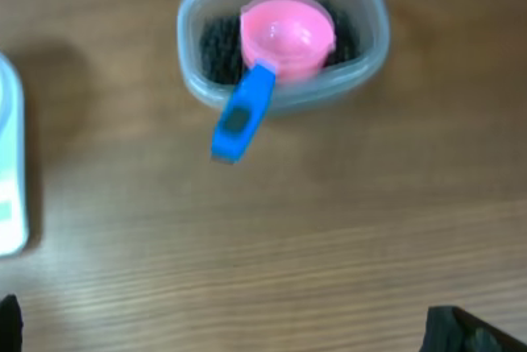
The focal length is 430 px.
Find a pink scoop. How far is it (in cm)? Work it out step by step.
Pixel: (287, 29)
Edges: (241, 37), (335, 37)
Apparent size = 335 - 241 = 94 px
True size: about 7.4 cm
Depth = focal length * true size / apparent size = 430 * 7.4 / 94 = 33.9 cm
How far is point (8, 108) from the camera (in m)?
0.399
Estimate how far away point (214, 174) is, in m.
0.380
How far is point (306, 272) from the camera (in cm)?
34.5
